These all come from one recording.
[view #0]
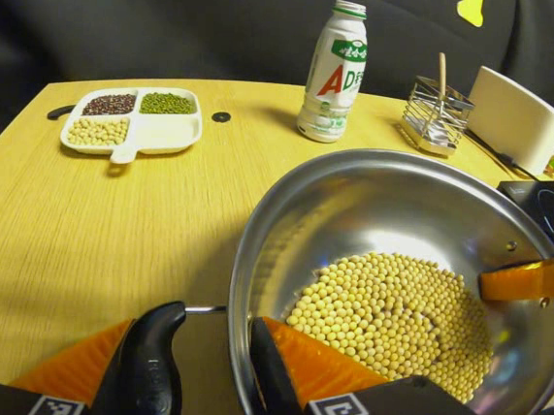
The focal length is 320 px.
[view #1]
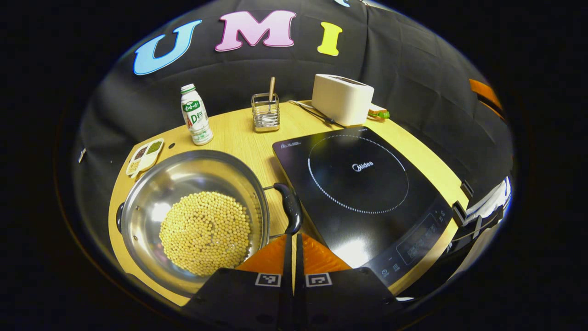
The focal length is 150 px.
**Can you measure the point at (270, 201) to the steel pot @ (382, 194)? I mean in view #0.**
12.1 centimetres

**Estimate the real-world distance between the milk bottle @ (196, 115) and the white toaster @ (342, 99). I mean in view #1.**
40.0 centimetres

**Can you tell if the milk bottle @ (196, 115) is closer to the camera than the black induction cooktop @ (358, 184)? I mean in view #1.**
no

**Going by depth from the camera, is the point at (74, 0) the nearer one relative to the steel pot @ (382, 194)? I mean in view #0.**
no

